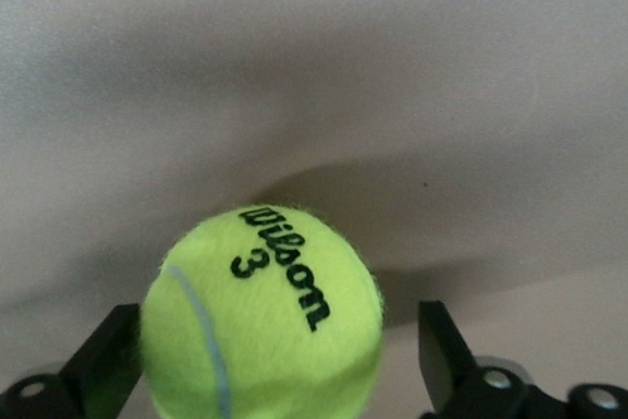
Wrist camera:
<question>Hey, is the tennis ball seen at [261, 318] within 40 millimeters of your fingertips right now? Yes or no?</question>
<answer>No</answer>
